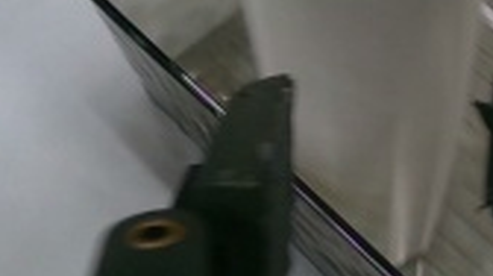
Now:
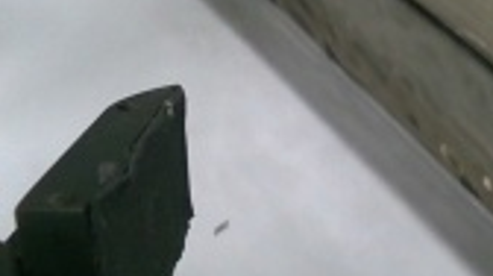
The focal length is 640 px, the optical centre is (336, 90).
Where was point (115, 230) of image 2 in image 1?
on the gripper
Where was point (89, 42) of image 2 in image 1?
[19, 232]
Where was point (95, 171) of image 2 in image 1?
on the gripper
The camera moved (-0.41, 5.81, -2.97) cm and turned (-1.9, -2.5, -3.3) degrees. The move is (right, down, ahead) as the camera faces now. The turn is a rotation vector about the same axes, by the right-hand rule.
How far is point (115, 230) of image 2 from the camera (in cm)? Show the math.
In image 1: it moves with the camera, so can't triangulate
Depth ≈ 7.2 cm
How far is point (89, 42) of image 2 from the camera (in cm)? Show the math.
In image 1: (19, 232)
Lens distortion: small
Without the rotation = (19, 232) rotated by (1.9, 2.5, 3.3) degrees = (48, 190)
Shift in y = 190 − 42 = 148 px
Pixels from centre = 190 − 90 = 100 px
Depth = (focal length × move down − pixels from centre × move ahead) ÷ shift = (640 × 5.81 − 100 × (-2.97)) ÷ 148 = (3718.4 − (-297)) ÷ 148 = 4015.4 ÷ 148 = 27.1 cm
